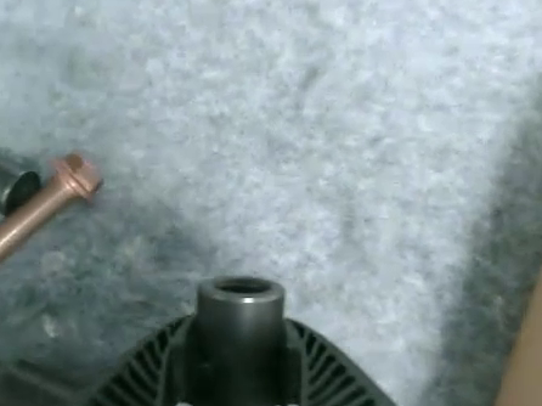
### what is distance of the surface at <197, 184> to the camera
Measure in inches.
It's 7.7 inches away.

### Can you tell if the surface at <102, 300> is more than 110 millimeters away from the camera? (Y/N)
Y

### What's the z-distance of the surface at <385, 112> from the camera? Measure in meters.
Roughly 0.216 meters from the viewpoint.

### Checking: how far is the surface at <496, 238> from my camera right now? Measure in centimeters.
Approximately 19.7 centimeters.

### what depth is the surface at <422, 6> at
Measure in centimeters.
Maybe 24.0 centimeters.

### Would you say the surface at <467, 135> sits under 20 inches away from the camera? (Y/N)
Y

